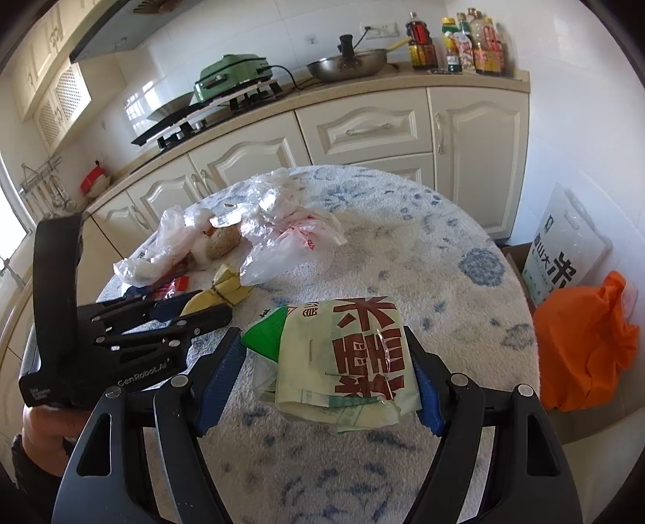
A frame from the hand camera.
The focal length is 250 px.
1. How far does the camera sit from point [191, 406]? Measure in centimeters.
Around 6.6 centimeters
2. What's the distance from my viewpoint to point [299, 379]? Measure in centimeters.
Around 9.3 centimeters
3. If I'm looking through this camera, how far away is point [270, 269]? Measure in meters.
Around 0.189 meters
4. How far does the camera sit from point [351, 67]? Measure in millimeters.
Around 636 millimeters
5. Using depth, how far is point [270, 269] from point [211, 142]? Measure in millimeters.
Around 718 millimeters
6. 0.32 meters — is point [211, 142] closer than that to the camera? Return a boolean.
False
